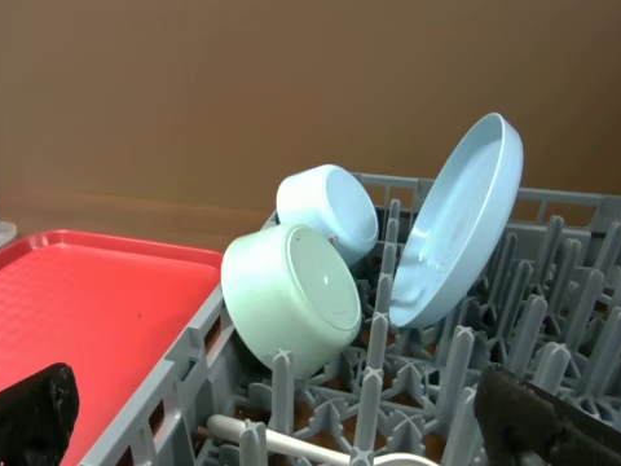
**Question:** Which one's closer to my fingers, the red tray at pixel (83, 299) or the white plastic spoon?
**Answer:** The white plastic spoon.

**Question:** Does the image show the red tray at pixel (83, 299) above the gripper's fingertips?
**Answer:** Yes.

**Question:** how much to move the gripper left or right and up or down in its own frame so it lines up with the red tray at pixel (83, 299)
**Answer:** Left by 208 mm, down by 179 mm.

